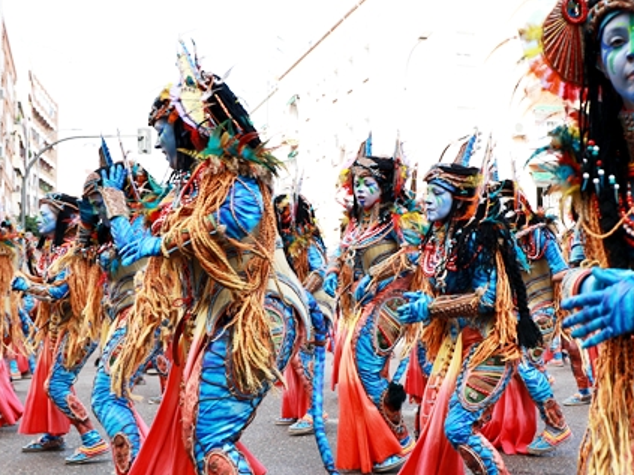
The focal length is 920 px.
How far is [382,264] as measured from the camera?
8.06 m

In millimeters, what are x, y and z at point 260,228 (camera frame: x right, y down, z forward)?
(-267, -44, 4535)

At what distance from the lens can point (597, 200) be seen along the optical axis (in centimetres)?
269

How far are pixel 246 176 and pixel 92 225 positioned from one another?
11.4 ft

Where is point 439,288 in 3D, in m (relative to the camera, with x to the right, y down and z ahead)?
(0.80, 0.33, 5.89)

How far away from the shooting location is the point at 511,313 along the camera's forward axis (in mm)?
5506

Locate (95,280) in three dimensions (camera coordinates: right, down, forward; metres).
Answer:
(-1.76, 0.35, 7.77)

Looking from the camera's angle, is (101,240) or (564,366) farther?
(564,366)

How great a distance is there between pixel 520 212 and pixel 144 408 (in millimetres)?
5517

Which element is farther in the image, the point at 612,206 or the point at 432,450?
the point at 432,450

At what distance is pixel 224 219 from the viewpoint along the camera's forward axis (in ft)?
14.1

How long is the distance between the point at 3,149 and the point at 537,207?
62037 millimetres

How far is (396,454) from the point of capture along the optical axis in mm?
7366

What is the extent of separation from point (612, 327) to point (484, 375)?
3.21 meters

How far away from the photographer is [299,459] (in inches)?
303

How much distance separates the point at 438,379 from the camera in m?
5.84

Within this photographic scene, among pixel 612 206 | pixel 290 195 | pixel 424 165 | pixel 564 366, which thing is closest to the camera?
pixel 612 206

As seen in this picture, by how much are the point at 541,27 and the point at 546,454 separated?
5.63 meters

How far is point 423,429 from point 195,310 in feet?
6.84

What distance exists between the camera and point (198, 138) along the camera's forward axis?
14.8 feet

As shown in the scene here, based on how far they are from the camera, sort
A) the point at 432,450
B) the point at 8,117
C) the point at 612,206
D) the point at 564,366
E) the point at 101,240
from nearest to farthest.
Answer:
the point at 612,206
the point at 432,450
the point at 101,240
the point at 564,366
the point at 8,117

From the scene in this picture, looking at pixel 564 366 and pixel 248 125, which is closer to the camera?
pixel 248 125

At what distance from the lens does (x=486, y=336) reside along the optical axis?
5.52m
